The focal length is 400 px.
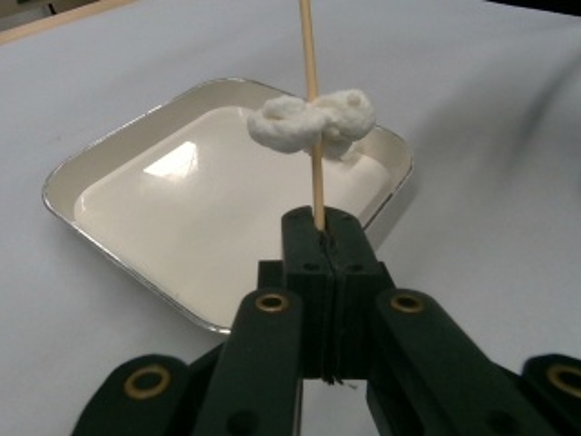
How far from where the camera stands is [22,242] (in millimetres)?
188

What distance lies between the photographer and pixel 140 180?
0.716ft

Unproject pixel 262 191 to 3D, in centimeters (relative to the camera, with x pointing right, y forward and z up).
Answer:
(-1.5, 21.4, 1.4)

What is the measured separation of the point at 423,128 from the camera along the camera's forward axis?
0.262m

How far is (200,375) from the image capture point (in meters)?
0.063

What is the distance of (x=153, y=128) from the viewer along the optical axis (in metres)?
0.237

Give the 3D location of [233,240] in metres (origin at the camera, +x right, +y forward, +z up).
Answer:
(-0.028, 0.189, -0.011)

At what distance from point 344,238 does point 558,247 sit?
152 mm

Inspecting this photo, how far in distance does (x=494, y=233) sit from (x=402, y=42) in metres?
0.227

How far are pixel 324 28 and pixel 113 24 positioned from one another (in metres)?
0.207

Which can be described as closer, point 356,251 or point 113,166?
point 356,251

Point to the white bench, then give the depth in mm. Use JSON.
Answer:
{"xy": [0, 300], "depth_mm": 165}

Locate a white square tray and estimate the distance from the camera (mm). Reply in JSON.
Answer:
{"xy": [95, 158], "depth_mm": 213}

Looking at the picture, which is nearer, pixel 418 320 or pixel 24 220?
pixel 418 320

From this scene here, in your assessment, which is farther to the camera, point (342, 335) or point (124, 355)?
point (124, 355)

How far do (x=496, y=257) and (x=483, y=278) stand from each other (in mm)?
16

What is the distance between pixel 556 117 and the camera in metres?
0.272

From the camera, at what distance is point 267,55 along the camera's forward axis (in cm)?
33.6

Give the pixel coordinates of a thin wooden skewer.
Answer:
(309, 73)

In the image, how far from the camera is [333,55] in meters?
0.337
